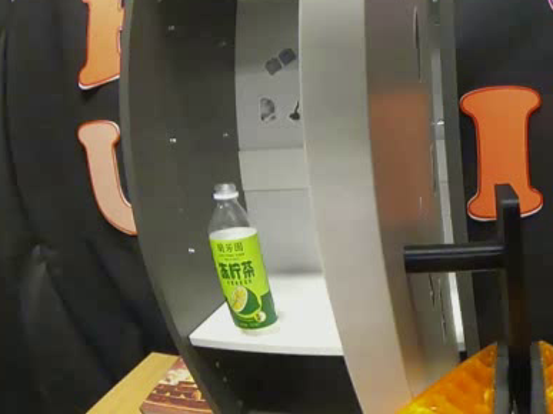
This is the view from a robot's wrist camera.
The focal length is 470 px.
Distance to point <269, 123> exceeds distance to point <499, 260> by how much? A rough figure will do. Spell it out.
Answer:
Fifty-three centimetres
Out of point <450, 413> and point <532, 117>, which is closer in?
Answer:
Point <450, 413>
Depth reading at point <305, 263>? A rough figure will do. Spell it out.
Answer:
Sixty-seven centimetres
